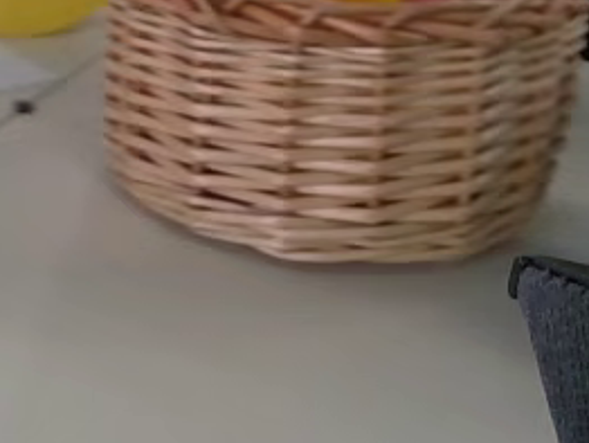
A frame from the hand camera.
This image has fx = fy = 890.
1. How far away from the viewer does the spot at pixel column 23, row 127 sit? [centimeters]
42.9
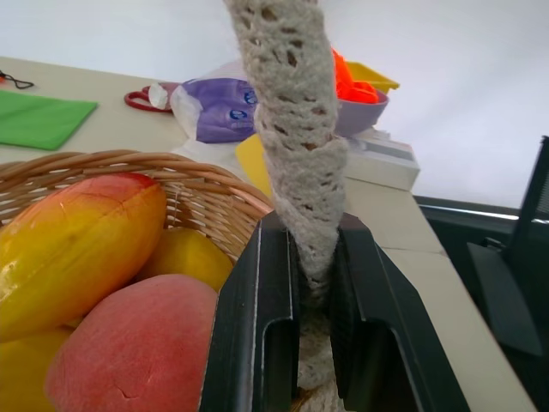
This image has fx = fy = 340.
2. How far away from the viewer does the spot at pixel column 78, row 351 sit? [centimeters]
12.5
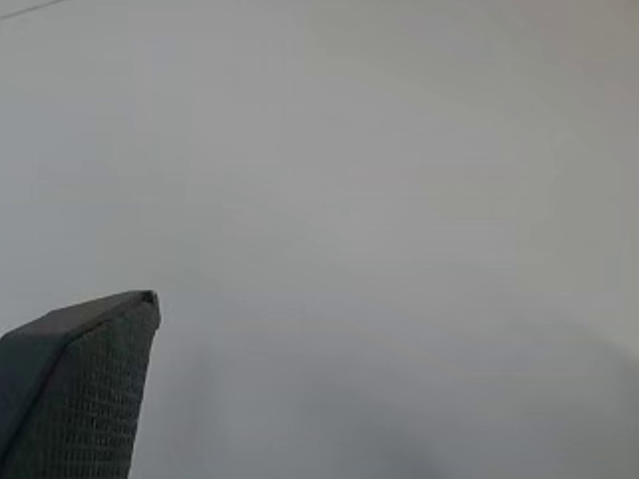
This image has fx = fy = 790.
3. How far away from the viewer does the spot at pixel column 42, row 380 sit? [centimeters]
7.1
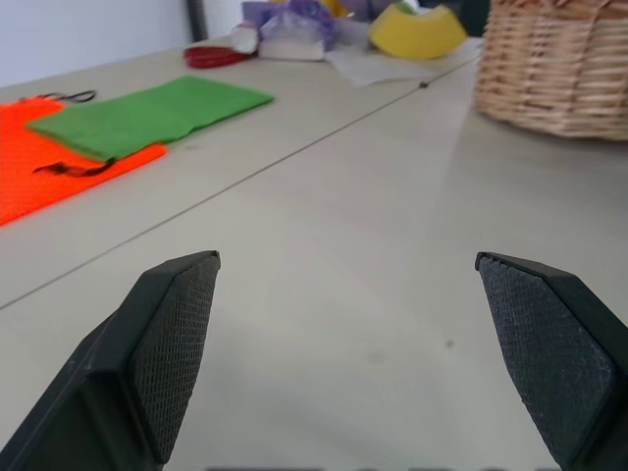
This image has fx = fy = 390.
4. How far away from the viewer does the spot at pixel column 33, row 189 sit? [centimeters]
27.3
